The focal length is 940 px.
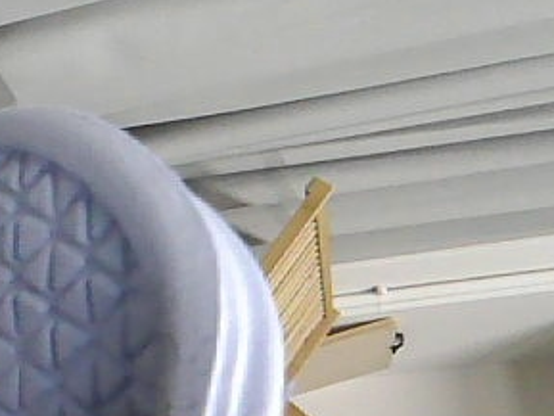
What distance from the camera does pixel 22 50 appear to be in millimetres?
795

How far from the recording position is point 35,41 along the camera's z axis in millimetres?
789

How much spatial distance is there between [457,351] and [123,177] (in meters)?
1.753

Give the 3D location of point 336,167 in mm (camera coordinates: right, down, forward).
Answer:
(66, -45, 1082)

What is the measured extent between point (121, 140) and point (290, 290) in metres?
0.958

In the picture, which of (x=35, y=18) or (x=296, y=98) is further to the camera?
(x=296, y=98)

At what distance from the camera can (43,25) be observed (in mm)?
782

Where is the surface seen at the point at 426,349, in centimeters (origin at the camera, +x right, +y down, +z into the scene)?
(28.0, 26.8, 180.9)

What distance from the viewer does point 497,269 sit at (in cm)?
143.1

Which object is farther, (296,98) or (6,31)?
(296,98)

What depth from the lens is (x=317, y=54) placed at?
0.849m

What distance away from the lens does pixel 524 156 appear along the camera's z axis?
110.9 centimetres

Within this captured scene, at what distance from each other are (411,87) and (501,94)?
87 millimetres

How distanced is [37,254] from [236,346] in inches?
2.01

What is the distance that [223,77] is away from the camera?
33.77 inches

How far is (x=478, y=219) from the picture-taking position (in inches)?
50.99

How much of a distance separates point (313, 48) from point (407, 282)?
0.660 m

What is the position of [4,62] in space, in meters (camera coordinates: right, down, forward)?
(-0.234, -0.126, 0.802)

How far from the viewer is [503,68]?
3.051 ft

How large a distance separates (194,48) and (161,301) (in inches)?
28.37
